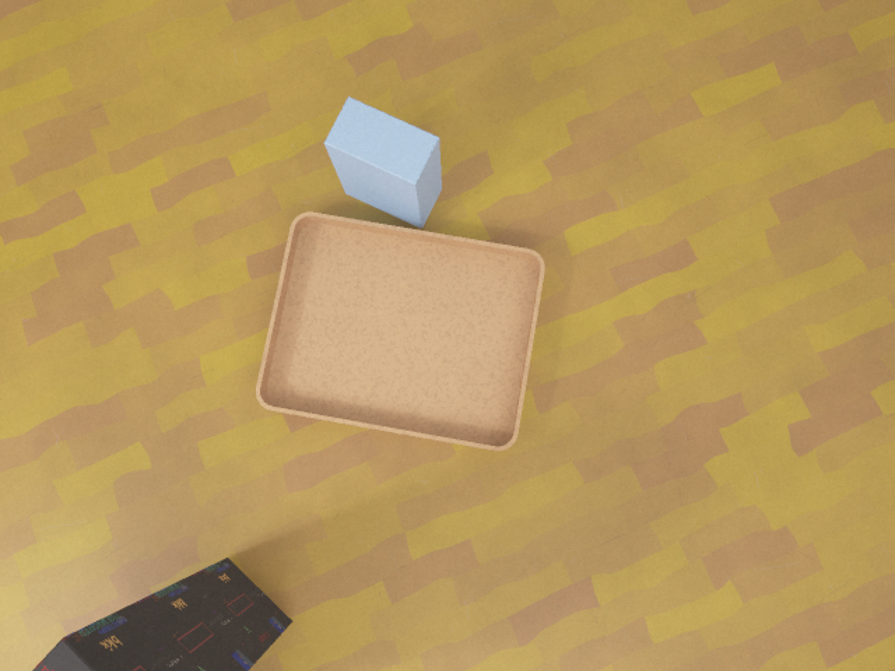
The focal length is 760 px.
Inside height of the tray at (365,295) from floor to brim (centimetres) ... 1.8 centimetres
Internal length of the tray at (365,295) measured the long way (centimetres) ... 18.7 centimetres
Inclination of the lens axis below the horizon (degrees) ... 82 deg
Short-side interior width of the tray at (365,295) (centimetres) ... 14.5 centimetres
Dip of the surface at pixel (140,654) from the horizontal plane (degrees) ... 90 deg
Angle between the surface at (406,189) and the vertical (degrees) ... 0 deg
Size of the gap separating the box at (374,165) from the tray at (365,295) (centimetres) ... 0.7 centimetres
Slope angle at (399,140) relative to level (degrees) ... 0 deg
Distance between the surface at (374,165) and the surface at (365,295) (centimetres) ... 12.0 centimetres
